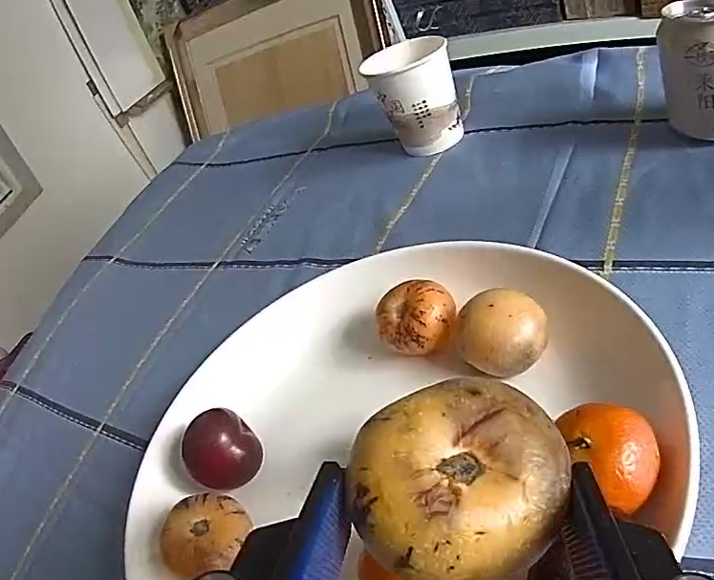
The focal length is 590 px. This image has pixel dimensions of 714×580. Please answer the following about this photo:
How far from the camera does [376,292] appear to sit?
0.326 meters

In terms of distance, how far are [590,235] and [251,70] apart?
1.271 m

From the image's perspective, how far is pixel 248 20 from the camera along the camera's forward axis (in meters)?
1.342

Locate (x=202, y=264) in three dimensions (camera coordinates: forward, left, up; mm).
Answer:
(495, 133, 23)

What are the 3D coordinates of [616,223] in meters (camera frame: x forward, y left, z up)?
(0.322, -0.151, 0.041)

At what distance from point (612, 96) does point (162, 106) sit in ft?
4.700

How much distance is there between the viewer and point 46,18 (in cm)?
124.8

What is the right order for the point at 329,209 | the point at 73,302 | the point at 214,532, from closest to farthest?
the point at 214,532, the point at 329,209, the point at 73,302

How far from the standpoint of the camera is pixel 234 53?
1401mm

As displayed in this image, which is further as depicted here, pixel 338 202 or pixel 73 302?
pixel 73 302

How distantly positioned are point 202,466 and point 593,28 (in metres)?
1.208

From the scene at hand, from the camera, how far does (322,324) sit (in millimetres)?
328

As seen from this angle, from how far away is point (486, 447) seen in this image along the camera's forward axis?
0.345 feet

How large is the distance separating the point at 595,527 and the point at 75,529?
0.345m

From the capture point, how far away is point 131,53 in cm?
146.6

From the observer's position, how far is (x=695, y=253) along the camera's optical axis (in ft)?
0.913

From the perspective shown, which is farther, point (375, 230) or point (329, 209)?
point (329, 209)

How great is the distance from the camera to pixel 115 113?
1457mm

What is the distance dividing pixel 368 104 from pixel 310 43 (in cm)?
82.8

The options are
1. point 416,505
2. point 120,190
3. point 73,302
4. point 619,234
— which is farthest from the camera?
point 120,190

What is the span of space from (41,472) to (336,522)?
372 mm

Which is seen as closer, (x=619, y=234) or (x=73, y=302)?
(x=619, y=234)

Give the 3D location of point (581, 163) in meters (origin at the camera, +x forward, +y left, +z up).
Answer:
(0.380, -0.152, 0.089)
